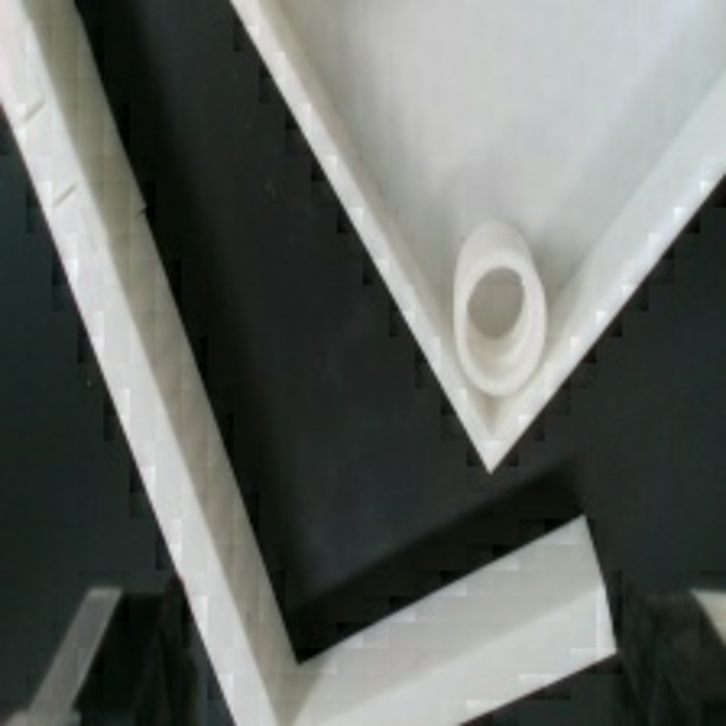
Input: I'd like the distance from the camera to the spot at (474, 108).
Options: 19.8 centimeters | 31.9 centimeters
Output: 19.8 centimeters
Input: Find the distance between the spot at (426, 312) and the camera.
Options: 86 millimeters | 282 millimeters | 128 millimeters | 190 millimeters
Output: 190 millimeters
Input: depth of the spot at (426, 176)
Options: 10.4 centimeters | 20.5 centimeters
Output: 20.5 centimeters
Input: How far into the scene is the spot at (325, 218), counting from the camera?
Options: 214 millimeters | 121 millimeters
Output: 214 millimeters
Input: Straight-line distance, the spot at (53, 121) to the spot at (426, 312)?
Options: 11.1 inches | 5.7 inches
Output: 5.7 inches
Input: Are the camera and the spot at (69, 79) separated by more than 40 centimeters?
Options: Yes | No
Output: No
